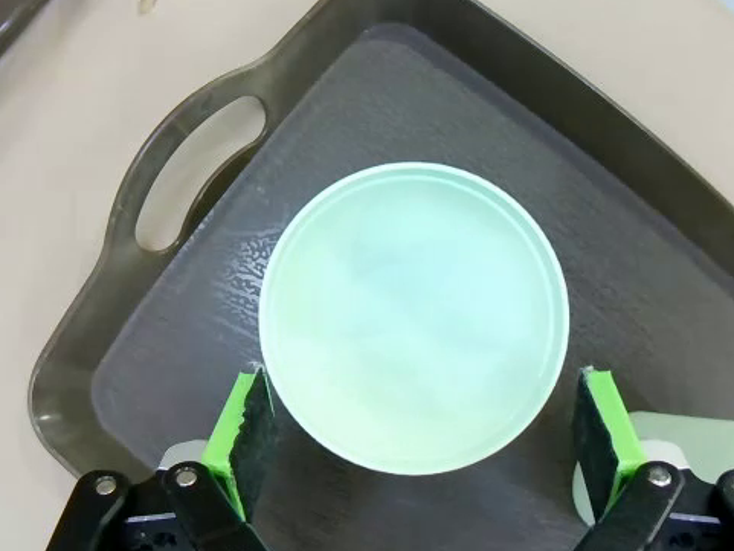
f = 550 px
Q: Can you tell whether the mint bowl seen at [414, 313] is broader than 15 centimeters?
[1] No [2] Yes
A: 1
